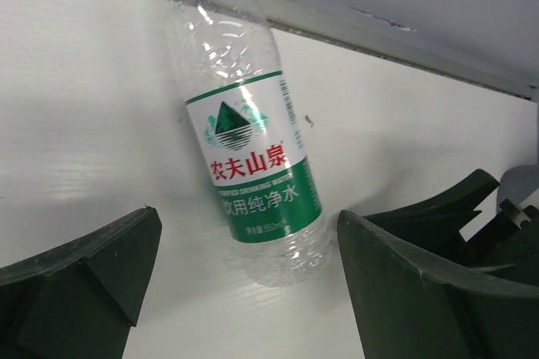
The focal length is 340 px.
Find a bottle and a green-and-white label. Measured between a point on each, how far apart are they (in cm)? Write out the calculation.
Bottle: at (222, 42), depth ≈ 18.2 cm
Green-and-white label: at (244, 123), depth ≈ 18.2 cm
Gap in the image plane ≈ 4.6 cm
Depth gap = 18.2 - 18.2 = 0.0 cm
Straight-line distance = sqrt(gap in the image plane^2 + depth gap^2) = sqrt(4.6^2 + 0.0^2) = 4.6 cm
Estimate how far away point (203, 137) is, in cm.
19.4
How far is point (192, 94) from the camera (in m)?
0.19
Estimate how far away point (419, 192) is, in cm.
38.4
